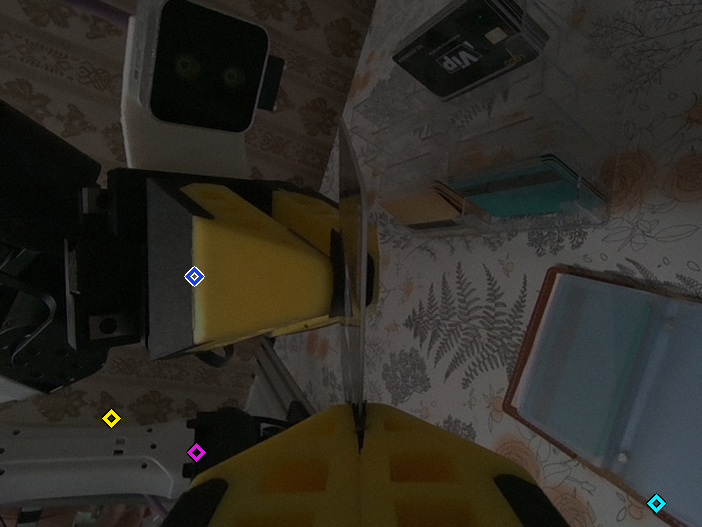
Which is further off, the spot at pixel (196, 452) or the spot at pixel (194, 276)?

the spot at pixel (196, 452)

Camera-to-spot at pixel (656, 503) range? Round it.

20 centimeters

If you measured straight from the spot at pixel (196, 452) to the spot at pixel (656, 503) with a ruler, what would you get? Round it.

38 centimeters

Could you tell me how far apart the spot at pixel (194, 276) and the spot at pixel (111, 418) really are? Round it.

73 centimeters

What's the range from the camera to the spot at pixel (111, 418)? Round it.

70 centimeters

